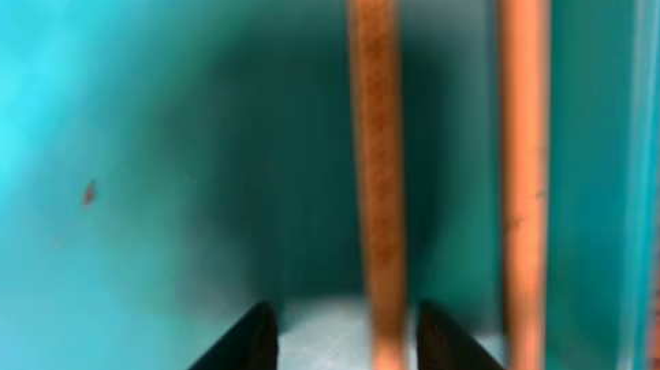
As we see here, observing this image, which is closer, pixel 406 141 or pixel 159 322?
pixel 406 141

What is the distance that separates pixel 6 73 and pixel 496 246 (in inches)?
4.20

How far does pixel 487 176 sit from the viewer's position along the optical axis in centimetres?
8.4

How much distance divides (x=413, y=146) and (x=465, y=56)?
19 mm

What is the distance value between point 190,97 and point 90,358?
0.070 meters

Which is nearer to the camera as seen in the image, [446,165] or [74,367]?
[446,165]

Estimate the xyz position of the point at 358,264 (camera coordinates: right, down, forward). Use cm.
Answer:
(0.6, 1.6, 9.3)

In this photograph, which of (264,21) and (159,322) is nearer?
(264,21)

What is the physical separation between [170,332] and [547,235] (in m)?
0.085

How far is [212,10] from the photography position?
3.30 inches

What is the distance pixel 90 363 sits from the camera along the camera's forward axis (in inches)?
4.38

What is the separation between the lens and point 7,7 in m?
0.089

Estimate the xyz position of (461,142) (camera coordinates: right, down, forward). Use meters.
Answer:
(0.025, -0.008, 0.082)

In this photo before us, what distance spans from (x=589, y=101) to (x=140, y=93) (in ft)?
0.275

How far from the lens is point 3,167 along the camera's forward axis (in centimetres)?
9.9

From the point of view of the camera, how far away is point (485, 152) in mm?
82

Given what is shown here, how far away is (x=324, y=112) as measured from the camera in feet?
0.281

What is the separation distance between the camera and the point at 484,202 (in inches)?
3.35

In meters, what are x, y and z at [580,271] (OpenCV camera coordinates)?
(0.044, 0.015, 0.077)

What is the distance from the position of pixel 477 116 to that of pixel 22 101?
0.093m

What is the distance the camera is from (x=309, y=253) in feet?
0.311
